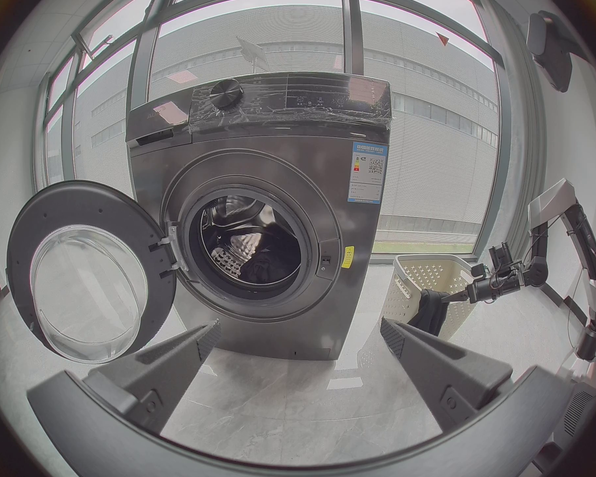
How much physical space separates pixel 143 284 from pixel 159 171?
271mm

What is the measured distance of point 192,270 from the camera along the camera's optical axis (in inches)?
16.56

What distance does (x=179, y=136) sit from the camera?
267 millimetres

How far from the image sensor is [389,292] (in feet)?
2.10

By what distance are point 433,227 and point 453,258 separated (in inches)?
27.18

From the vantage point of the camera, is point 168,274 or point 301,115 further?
point 168,274

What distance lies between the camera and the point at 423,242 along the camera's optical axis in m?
1.21

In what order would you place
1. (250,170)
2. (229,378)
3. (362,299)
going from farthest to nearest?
1. (362,299)
2. (229,378)
3. (250,170)

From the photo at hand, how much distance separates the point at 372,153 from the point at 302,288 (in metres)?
0.34

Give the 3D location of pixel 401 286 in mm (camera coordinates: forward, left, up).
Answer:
(541, -367, -171)

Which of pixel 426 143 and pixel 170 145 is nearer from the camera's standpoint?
pixel 170 145

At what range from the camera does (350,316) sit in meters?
0.45

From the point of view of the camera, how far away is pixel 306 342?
51.0cm

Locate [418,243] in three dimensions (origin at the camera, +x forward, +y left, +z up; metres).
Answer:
(1.219, -0.989, -0.040)

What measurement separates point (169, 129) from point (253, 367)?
766mm

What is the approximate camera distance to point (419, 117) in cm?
83.7

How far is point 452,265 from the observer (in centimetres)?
62.5

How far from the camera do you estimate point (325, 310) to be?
436 mm

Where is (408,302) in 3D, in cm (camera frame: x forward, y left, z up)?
(49.0, -37.1, -21.4)

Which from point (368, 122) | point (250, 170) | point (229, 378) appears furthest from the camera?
point (229, 378)

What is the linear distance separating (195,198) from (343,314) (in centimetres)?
47.5

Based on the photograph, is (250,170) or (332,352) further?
(332,352)

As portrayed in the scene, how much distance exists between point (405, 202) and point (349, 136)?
1.08m
